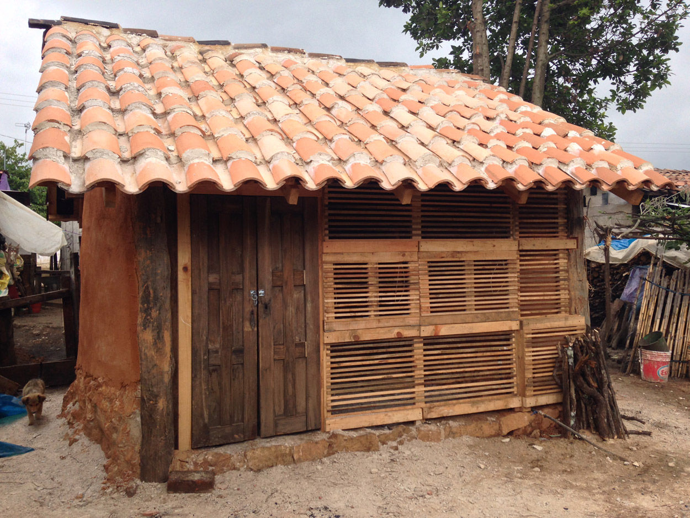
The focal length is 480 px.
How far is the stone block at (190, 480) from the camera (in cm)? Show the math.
Opposite edges: (167, 482), (214, 482)
True span ≈ 36.5 cm
Apparent span = 214 - 167 = 47 px
Depth = focal length · true span / apparent span = 480 · 36.5 / 47 = 372.8 cm
